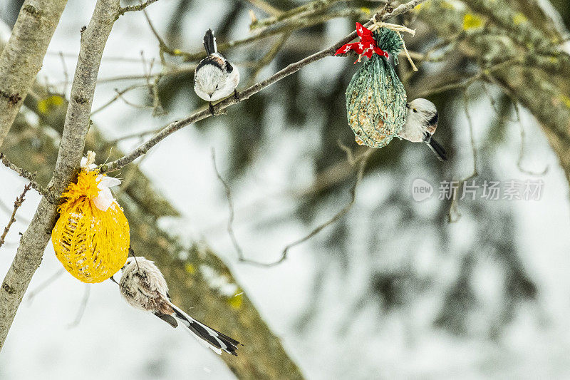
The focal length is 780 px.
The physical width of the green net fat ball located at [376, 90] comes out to 6 cm.
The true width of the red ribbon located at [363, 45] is 4 cm.
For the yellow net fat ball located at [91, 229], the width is 8 cm.
